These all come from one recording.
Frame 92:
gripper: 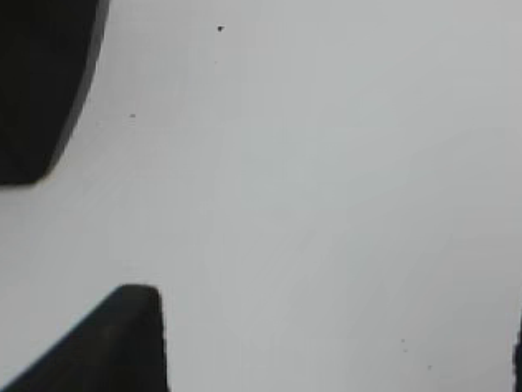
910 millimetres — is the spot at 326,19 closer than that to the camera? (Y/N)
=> Y
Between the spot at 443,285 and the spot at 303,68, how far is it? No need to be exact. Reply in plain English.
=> 145 millimetres
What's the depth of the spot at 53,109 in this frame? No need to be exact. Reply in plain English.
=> Depth: 413 millimetres.
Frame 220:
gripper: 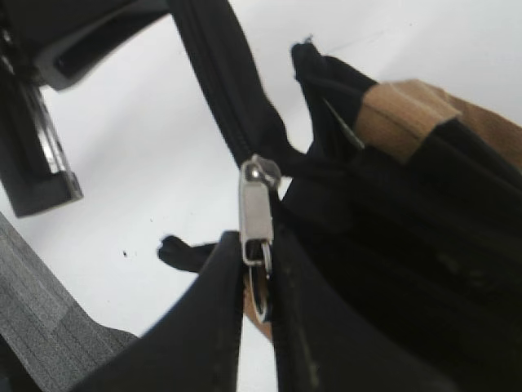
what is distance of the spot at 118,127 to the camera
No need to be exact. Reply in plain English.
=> Depth: 416 millimetres.
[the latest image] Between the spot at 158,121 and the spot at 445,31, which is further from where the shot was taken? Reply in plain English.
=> The spot at 158,121, by depth.
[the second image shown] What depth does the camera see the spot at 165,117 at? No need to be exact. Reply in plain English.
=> Maybe 397 millimetres.
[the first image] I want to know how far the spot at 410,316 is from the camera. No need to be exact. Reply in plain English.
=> The camera is 331 millimetres from the spot at 410,316.
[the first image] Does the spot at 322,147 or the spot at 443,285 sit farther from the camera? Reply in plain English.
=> I'd go with the spot at 322,147.
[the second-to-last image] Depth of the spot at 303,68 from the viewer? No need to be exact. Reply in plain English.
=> Approximately 421 millimetres.
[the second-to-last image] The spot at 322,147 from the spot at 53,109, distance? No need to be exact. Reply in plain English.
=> Around 134 millimetres, point to point.
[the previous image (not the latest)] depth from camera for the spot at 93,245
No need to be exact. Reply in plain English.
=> 387 millimetres from the camera.
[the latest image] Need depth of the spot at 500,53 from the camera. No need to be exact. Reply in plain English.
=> Approximately 301 millimetres.
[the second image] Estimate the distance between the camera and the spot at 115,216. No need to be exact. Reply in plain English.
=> The depth is 404 millimetres.
